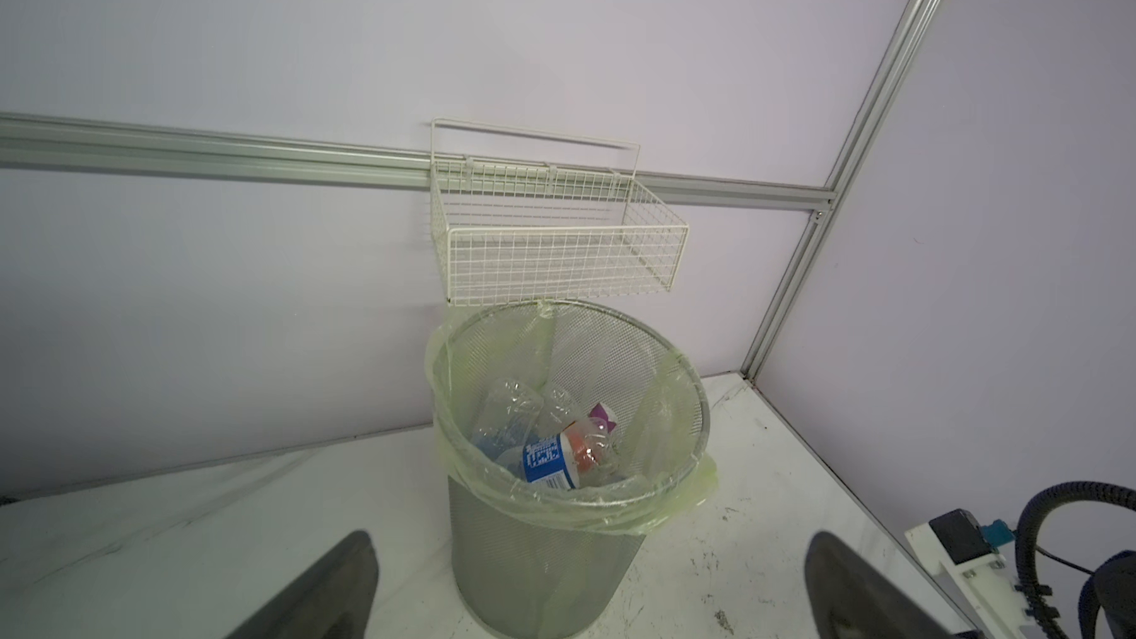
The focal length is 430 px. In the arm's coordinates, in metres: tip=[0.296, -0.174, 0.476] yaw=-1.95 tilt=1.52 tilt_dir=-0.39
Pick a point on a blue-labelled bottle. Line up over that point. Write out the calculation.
Blue-labelled bottle: at (549, 463)
Spot straight below the gripper: below the image
Offset right in the image ≈ 0.010 m
Offset up in the image ≈ 0.243 m
Image right, in the arm's axes = (cos(yaw), sin(yaw)) = (cos(-1.95), sin(-1.95)) = (-0.370, -0.929)
Image up, in the arm's axes = (-sin(yaw), cos(yaw)) = (0.929, -0.370)
Move = offset right × image right + offset up × image up = 0.010 × (-0.370, -0.929) + 0.243 × (0.929, -0.370) = (0.222, -0.099) m
New position = tip + move = (0.296, -0.174) + (0.222, -0.099) = (0.518, -0.273) m
Distance to move = √(0.222² + (-0.099)²) = 0.243 m
Already lined up (within 0.02 m)? 0.243 ≥ 0.02, so no
